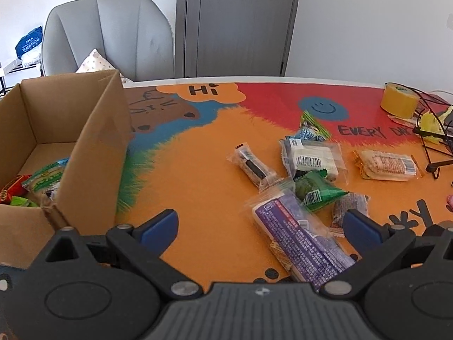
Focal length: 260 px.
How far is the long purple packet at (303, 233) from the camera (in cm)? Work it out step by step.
Actual size ≈ 3.9 cm
Edges: (283, 252), (318, 220)
Apparent size = √((318 - 283)² + (252 - 220)²) = 47 px
Depth = focal length × actual size / apparent size = 260 × 3.9 / 47 = 21.6 cm
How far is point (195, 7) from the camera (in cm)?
158.1
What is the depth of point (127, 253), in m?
0.07
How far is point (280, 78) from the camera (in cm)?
55.4
